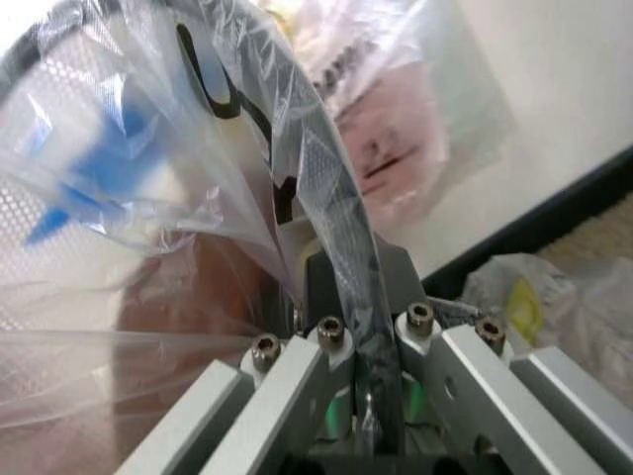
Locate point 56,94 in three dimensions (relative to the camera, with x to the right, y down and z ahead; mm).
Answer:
(-108, -46, 134)

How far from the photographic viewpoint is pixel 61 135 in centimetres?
14.5

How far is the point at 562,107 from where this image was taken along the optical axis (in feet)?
1.11

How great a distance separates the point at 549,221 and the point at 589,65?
13.1 centimetres

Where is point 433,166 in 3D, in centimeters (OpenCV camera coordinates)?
(9.8, -4.5, 26.2)

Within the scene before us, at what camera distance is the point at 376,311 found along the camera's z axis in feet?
0.30

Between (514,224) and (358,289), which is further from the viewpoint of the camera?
(514,224)

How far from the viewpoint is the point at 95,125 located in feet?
0.47

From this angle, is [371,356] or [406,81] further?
[406,81]

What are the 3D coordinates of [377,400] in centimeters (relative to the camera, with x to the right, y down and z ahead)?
(1.8, 3.4, 9.1)

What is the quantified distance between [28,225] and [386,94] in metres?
0.24

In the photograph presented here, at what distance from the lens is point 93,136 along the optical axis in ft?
0.48

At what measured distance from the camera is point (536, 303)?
31.1cm

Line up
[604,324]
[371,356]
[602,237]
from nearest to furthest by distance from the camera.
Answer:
[371,356] → [604,324] → [602,237]

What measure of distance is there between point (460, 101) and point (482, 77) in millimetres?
18

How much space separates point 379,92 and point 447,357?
218 millimetres

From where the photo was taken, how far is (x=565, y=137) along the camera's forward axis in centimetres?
34.9

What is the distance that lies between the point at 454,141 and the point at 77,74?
0.24 meters

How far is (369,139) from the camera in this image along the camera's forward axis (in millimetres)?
286

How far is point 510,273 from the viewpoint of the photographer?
1.129 feet

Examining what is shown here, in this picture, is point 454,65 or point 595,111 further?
point 595,111

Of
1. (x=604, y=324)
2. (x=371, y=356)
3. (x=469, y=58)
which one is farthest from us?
(x=604, y=324)

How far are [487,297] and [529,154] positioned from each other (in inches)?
5.19
